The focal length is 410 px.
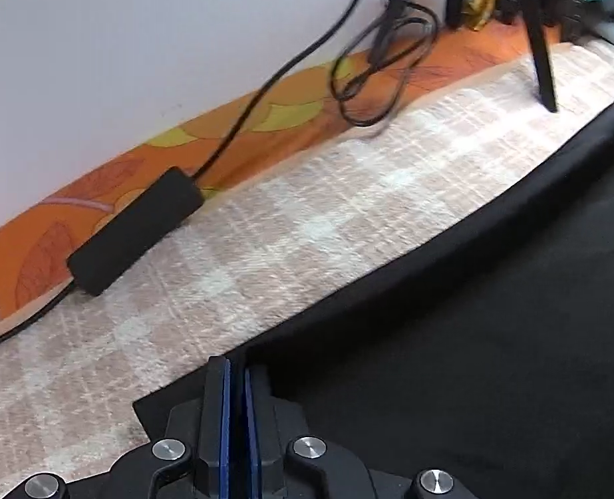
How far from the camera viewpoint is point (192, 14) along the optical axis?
0.18m

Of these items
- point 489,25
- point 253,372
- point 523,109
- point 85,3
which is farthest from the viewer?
point 489,25

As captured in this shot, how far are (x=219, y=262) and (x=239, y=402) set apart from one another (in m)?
0.07

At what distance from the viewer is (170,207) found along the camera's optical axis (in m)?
0.17

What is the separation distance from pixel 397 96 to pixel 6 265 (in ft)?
0.80

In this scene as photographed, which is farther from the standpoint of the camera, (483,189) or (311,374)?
(483,189)

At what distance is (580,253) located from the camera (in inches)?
5.72

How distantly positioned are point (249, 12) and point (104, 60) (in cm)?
8.5

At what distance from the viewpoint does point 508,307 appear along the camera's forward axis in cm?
13.9

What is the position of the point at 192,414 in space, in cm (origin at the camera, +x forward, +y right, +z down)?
(8.8, -2.6, 3.9)

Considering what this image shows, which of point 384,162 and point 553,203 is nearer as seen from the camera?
point 553,203

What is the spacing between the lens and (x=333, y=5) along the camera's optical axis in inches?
8.86

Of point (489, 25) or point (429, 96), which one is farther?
point (489, 25)

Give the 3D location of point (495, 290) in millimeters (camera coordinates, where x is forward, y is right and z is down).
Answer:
(142, 72, 14)

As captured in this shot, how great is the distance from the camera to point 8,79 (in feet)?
0.48

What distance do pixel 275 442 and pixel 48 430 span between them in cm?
10.1

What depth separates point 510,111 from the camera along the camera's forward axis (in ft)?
0.69

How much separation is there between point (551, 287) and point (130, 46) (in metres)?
0.22

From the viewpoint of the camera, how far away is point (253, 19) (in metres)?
0.21

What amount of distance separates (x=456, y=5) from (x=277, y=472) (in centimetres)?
34.5

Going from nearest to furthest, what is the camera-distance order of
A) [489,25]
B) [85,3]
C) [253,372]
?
1. [253,372]
2. [85,3]
3. [489,25]

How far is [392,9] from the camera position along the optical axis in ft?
0.75

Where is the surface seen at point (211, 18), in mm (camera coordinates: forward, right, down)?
(192, -47, -126)
